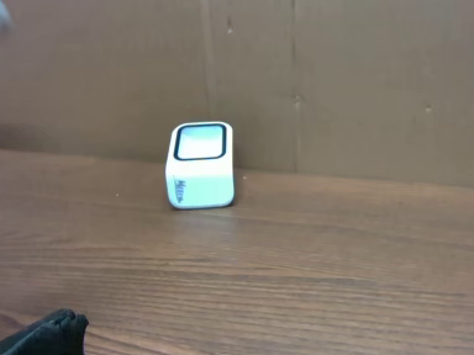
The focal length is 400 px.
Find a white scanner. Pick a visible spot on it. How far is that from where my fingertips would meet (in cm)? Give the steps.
Where the fingertips would meet: pixel (293, 332), depth: about 9.5 cm
White scanner: pixel (200, 173), depth: about 53.0 cm
Forward = object depth - fingertip depth = 53.0 - 9.5 = 43.5 cm
Right of the fingertips: about -12.4 cm
Down from the fingertips: about -5.1 cm
Straight-line distance = sqrt(forward^2 + right^2 + down^2) = sqrt(43.5^2 + (-12.4)^2 + (-5.1)^2) = 45.5 cm
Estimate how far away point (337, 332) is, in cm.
34.4
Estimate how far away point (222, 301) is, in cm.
38.1
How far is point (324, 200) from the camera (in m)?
0.569
